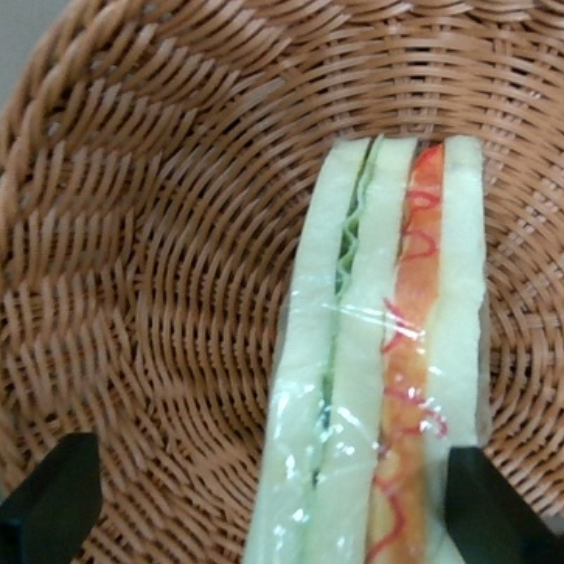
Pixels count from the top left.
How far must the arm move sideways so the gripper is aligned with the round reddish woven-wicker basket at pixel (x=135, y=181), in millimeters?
55 mm to the left.

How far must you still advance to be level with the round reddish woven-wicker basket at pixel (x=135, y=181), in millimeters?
61 mm.

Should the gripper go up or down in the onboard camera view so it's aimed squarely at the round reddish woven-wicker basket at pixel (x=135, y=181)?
Up.

